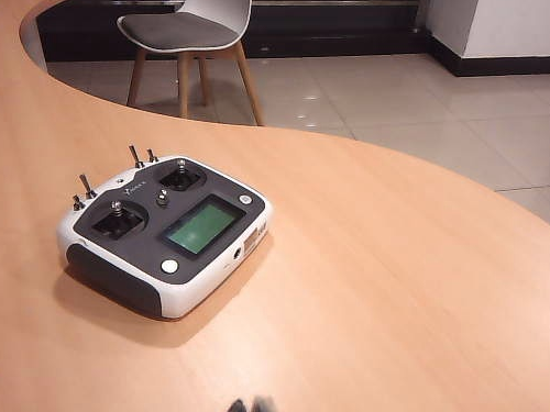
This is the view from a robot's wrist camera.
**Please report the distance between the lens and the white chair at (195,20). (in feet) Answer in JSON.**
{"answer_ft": 7.0}

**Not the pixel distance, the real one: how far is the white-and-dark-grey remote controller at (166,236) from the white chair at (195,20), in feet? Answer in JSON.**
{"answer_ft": 6.1}

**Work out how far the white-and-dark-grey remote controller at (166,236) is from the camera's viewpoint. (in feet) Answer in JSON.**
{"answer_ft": 1.5}

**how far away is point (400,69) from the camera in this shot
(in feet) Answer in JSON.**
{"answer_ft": 10.2}

